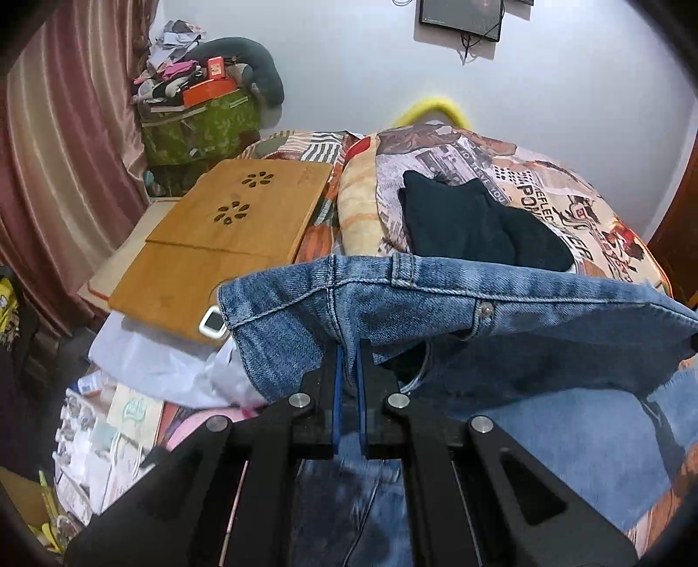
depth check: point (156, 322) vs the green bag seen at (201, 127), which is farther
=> the green bag seen at (201, 127)
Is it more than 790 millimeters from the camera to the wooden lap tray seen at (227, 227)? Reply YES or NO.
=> NO
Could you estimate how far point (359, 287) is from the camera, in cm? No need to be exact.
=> 11 centimeters
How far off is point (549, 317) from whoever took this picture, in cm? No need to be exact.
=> 11 centimeters
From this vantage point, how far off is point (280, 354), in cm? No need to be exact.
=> 13 centimeters
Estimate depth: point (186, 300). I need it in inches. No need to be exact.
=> 14 inches
